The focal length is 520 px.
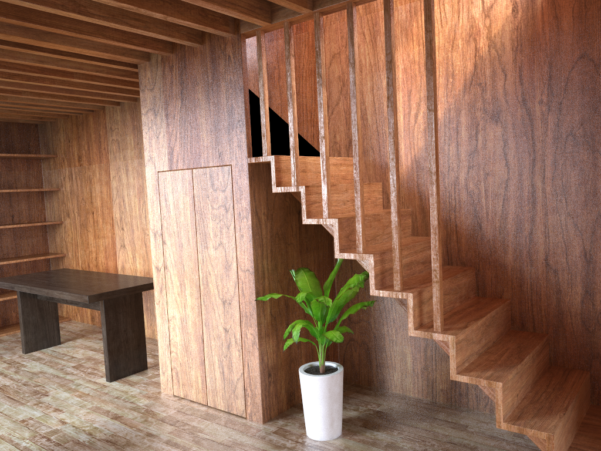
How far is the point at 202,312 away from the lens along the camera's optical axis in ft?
11.1

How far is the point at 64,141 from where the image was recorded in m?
5.82

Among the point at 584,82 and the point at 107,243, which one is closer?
the point at 584,82

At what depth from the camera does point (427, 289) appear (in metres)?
2.58

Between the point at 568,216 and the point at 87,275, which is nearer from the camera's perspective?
the point at 568,216

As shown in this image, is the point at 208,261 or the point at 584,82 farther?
the point at 208,261

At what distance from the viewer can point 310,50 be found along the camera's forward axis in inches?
145

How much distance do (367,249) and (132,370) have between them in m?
2.41

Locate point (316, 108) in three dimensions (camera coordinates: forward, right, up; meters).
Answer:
(3.70, 0.05, 0.85)

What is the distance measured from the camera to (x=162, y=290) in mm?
3614

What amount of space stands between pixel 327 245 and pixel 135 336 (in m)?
1.75

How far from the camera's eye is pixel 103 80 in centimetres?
407

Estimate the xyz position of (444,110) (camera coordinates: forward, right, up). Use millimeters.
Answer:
(3130, 812, 712)

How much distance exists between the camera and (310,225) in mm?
3494

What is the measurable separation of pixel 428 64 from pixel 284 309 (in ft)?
5.62

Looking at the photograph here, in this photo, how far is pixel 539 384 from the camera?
2.64 metres

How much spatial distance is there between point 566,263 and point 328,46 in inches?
81.4

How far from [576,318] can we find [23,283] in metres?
4.15

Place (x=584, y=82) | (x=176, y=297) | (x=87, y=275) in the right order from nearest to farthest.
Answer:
(x=584, y=82)
(x=176, y=297)
(x=87, y=275)

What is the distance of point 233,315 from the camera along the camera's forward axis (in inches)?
126

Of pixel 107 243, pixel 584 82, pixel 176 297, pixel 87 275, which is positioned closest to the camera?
pixel 584 82

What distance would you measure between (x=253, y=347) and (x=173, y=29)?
1.91 m

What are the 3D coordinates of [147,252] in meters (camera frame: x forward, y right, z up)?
(5.07, -1.58, -0.24)
